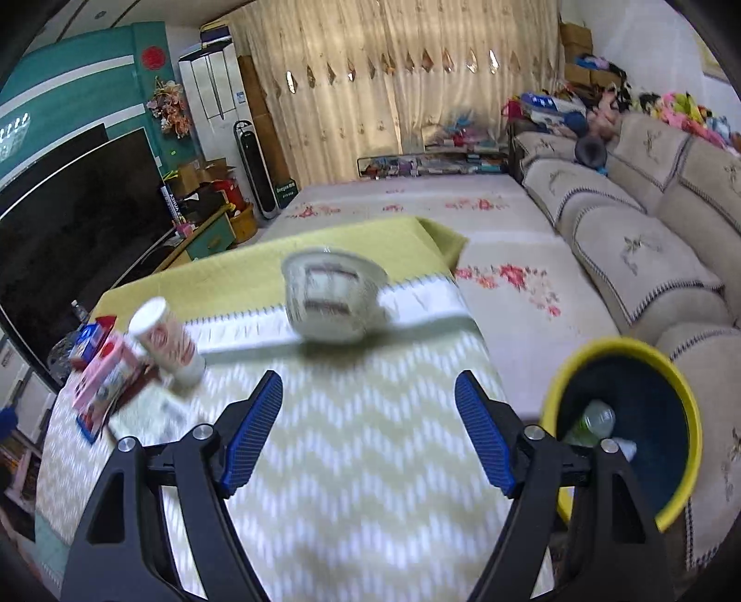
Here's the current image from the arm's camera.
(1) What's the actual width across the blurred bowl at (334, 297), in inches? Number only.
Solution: 3
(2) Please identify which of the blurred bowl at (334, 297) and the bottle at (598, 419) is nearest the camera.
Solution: blurred bowl
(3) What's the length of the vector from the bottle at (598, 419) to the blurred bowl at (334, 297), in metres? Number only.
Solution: 0.35
